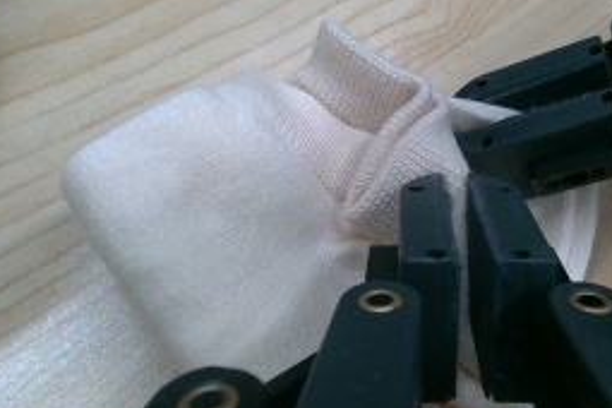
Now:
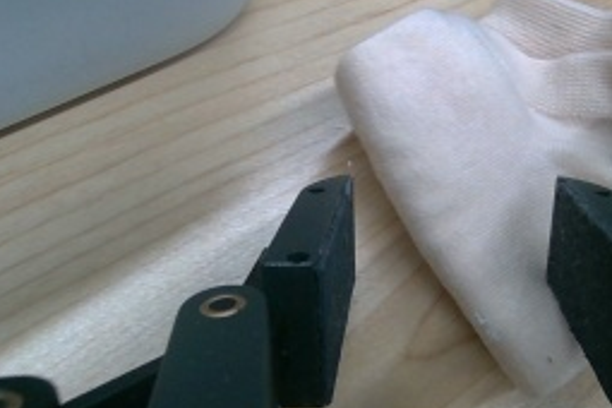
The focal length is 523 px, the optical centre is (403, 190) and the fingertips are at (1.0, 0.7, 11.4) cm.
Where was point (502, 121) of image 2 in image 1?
[284, 225]
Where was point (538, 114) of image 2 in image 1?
[335, 207]
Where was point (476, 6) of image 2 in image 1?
[293, 62]
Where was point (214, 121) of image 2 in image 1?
out of view
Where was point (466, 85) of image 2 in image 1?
[236, 185]
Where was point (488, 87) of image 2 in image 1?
[265, 185]
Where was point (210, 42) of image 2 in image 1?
out of view
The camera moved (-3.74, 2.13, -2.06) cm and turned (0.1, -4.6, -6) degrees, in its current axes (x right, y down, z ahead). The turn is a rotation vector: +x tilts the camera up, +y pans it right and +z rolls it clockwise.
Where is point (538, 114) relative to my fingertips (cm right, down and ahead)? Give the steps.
Same point in image 1: (335, 207)
Lens distortion: small
Corrected for the turn = (335, 207) rotated by (-0.1, 4.6, 6) degrees = (376, 203)
Disparity in x = 376 − 538 = -162 px
Pixels from centre = 376 − 403 = -27 px
Depth = (focal length × move right − pixels from centre × move ahead) / disparity = (523 × (-3.74) − (-27) × (-2.06)) / (-162) = (-1956.02 − 55.62) / (-162) = -2011.64 / (-162) = 12.4 cm
Right of the camera = (x − centre x) × depth / focal length = (538 − 403) × 12.4 / 523 = 3.2 cm
Down from the camera = (y − centre y) × depth / focal length = (114 − 190) × 12.4 / 523 = -1.8 cm
Offset = (right, down, depth) − fingertips = (3.2, -1.8, 12.4) − (1.0, 0.7, 11.4) = (2.2, -2.5, 1.0) cm
Is that point where the fingertips would close? no
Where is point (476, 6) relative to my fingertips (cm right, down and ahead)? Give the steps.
Same point in image 1: (293, 62)
Lens distortion: small
Corrected for the turn = (293, 62) rotated by (-0.1, 4.6, 6) degrees = (350, 56)
Disparity in x = 350 − 476 = -126 px
Pixels from centre = 350 − 403 = -53 px
Depth = (focal length × move right − pixels from centre × move ahead) / disparity = (523 × (-3.74) − (-53) × (-2.06)) / (-126) = (-1956.02 − 109.18) / (-126) = -2065.2 / (-126) = 16.4 cm
Right of the camera = (x − centre x) × depth / focal length = (476 − 403) × 16.4 / 523 = 2.3 cm
Down from the camera = (y − centre y) × depth / focal length = (6 − 190) × 16.4 / 523 = -5.8 cm
Offset = (right, down, depth) − fingertips = (2.3, -5.8, 16.4) − (1.0, 0.7, 11.4) = (1.3, -6.5, 5.0) cm
Is that point where the fingertips would close? no
